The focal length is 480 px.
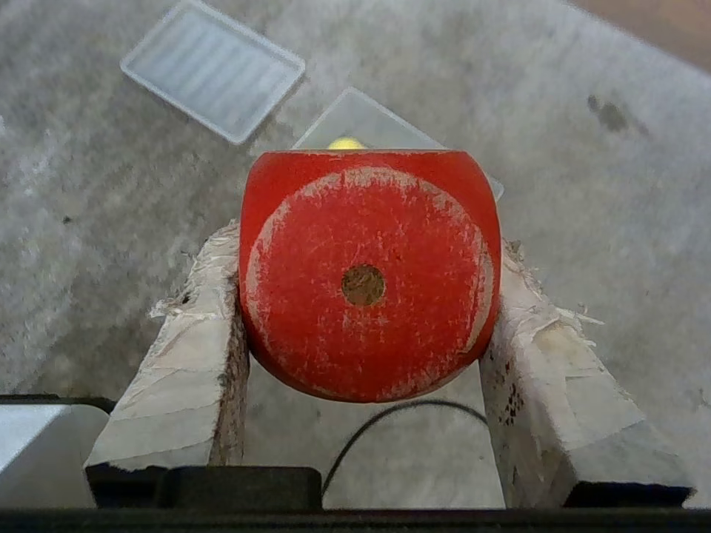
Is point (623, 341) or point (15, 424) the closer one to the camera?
point (15, 424)

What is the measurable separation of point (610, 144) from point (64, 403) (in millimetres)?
788

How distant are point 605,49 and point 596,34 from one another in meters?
0.032

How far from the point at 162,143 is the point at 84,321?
0.984ft

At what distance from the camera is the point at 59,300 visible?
0.664 m

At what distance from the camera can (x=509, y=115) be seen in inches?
29.91

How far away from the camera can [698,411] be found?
0.649 m

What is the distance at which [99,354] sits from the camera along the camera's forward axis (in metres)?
0.643

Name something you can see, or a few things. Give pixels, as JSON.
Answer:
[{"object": "clear box", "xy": [361, 115]}, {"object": "red die", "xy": [369, 274]}]

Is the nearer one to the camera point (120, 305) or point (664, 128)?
point (120, 305)

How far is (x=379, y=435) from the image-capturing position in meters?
0.621

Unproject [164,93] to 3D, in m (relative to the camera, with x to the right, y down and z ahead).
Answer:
(-0.315, -0.285, 0.763)

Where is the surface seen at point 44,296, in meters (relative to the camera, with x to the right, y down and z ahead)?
(-0.457, 0.044, 0.665)

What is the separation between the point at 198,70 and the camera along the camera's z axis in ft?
2.548

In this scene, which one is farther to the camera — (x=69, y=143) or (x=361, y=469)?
(x=69, y=143)

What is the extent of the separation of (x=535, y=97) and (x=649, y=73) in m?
0.185

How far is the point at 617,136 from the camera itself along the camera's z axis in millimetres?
753

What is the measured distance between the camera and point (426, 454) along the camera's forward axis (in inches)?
24.25
